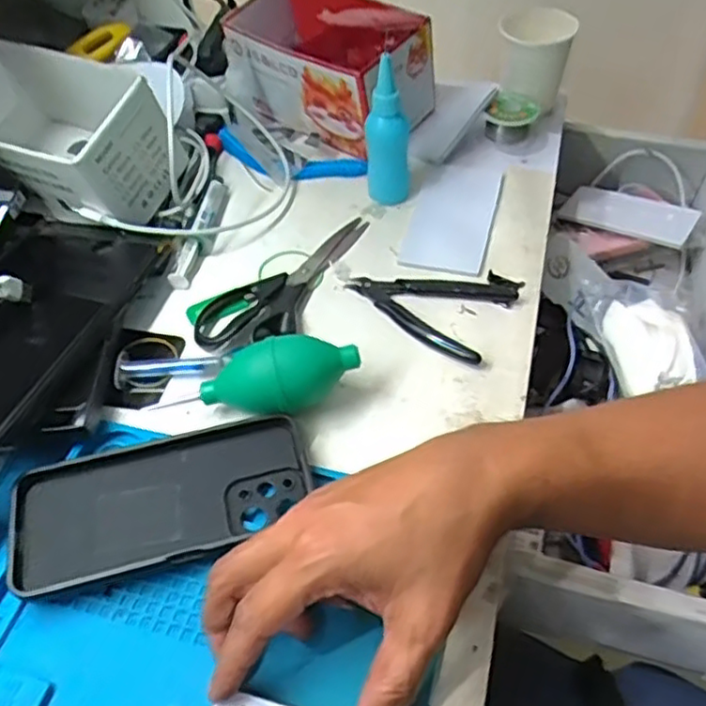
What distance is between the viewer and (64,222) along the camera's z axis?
0.570 metres

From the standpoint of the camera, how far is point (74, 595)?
37.5 centimetres

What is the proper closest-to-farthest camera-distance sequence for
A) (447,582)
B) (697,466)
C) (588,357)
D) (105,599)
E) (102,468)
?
(447,582) → (697,466) → (105,599) → (102,468) → (588,357)

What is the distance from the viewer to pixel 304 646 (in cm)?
35.3

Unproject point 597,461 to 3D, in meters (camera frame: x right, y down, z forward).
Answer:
(0.120, 0.053, 0.331)

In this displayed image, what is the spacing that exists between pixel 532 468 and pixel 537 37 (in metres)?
0.548

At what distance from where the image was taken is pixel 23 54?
0.589 meters

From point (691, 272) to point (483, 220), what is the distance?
0.217 meters

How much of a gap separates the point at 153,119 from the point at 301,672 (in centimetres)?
42.2

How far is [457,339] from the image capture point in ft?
1.587

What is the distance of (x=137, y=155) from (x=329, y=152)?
19.4 cm

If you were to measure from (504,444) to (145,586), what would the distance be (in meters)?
0.214

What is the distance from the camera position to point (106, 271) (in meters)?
0.576

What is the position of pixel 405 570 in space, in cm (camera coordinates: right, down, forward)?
(2.3, 9.7, 30.2)

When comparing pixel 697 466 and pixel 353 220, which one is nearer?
pixel 697 466

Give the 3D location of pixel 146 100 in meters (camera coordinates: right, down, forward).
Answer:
(-0.162, -0.199, 0.532)

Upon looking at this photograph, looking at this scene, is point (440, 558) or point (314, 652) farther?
point (314, 652)

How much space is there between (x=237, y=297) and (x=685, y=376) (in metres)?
0.340

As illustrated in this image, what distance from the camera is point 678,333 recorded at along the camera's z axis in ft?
1.715

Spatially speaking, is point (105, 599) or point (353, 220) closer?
point (105, 599)

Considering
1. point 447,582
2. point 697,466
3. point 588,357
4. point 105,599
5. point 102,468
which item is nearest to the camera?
point 447,582

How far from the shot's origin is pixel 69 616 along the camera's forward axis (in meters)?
0.368

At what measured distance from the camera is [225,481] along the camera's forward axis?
1.356 ft
